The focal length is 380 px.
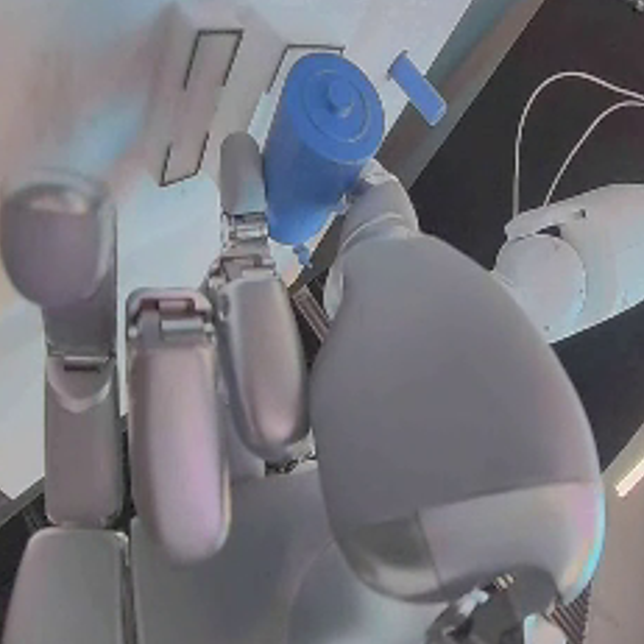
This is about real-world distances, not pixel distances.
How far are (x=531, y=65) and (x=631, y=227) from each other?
1.421 feet

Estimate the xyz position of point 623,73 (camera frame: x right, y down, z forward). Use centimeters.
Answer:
(55.2, -33.6, 48.2)

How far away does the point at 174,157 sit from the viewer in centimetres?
12.1

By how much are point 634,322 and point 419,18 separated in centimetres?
110.2

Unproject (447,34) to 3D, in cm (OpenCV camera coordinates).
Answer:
(10.6, -18.7, 26.0)

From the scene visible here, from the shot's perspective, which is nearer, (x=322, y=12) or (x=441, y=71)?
(x=322, y=12)

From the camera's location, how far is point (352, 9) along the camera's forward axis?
0.148 metres

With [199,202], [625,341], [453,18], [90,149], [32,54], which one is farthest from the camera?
[625,341]

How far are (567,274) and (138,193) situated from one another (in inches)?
12.79

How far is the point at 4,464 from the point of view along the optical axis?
0.201 meters

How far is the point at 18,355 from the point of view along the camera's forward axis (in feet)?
0.466

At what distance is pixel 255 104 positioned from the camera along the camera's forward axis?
12.8cm

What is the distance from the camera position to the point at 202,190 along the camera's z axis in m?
0.173

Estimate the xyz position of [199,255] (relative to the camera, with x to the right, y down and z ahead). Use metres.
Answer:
(-0.074, -0.031, 0.218)

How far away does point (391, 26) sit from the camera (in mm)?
184

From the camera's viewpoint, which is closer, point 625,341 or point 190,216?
point 190,216

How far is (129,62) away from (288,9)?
0.212ft

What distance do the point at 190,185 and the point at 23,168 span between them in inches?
3.30

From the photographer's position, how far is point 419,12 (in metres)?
0.196

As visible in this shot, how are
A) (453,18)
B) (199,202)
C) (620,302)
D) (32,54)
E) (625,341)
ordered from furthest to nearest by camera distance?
1. (625,341)
2. (620,302)
3. (453,18)
4. (199,202)
5. (32,54)

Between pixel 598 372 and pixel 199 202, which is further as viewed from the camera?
pixel 598 372

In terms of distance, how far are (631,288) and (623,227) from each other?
4.9 centimetres

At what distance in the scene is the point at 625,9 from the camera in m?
0.431
